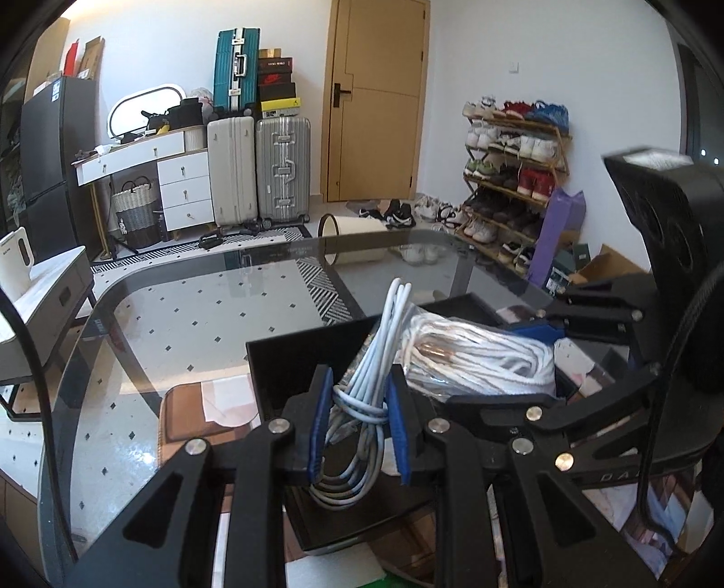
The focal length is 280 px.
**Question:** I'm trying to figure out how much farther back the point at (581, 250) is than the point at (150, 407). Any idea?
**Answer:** 2.9 feet.

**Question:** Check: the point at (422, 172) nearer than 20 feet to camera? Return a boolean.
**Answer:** True

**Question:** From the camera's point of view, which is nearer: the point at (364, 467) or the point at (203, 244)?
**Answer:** The point at (364, 467).

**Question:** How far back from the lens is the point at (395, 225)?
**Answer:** 5.8 feet.

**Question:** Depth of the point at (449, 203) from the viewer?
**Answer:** 6.4 feet.

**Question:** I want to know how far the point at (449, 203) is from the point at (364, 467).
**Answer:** 7.0 feet.

